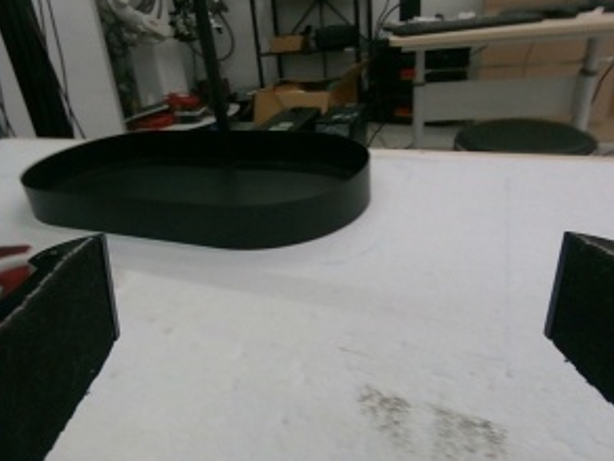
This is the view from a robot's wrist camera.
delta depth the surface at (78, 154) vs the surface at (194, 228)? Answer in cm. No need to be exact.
about 15 cm
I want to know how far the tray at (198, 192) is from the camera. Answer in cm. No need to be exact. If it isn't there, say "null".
about 38 cm
